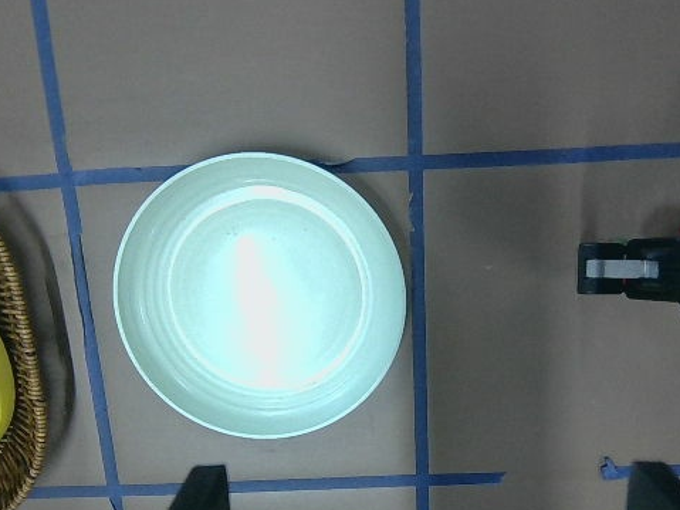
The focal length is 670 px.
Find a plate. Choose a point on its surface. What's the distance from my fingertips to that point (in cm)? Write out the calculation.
Where the fingertips would meet: at (426, 482), depth ≈ 15.9 cm
Plate: at (259, 284), depth ≈ 46.3 cm
Forward = object depth − fingertip depth = 46.3 − 15.9 = 30.4 cm
Right of the fingertips ≈ -9.5 cm
Down from the fingertips ≈ -6.4 cm
Straight-line distance = √(forward² + right² + down²) = √(30.4² + (-9.5)² + (-6.4)²) = 32.5 cm
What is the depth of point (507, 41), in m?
0.426
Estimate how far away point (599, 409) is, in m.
0.496
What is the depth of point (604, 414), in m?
0.497
